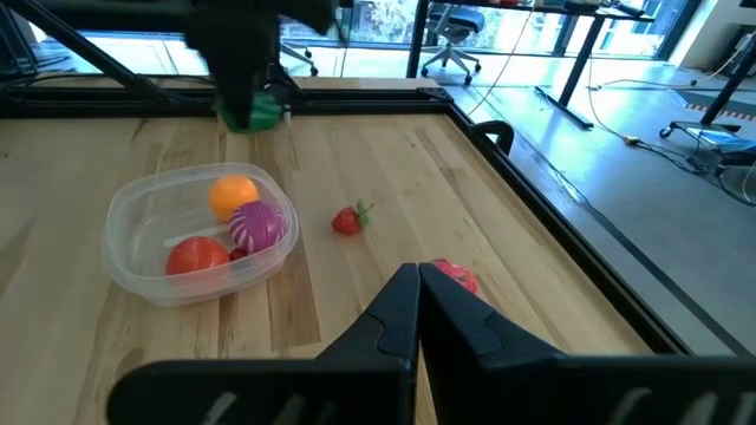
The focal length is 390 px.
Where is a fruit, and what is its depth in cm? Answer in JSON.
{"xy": [258, 223], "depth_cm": 38.0}
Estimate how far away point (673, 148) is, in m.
3.162
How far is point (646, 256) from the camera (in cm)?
207.6
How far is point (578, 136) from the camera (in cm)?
319.4
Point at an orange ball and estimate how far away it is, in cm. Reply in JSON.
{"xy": [234, 189], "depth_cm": 42.0}
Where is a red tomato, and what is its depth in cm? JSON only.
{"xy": [197, 254], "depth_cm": 34.6}
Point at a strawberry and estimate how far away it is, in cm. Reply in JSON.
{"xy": [350, 220], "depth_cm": 45.8}
